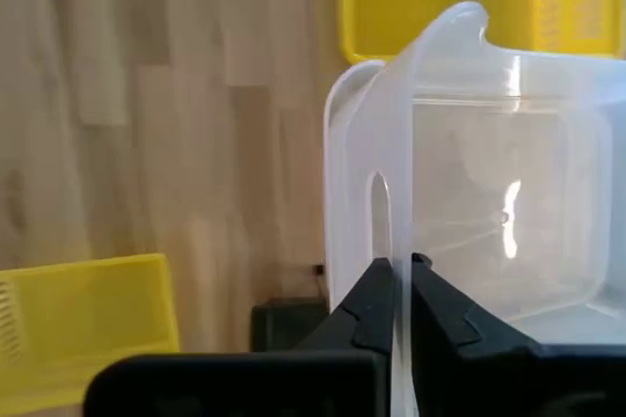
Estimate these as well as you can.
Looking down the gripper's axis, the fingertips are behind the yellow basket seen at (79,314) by 189 mm.
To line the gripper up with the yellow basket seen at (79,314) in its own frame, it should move 268 mm to the left and 154 mm down.
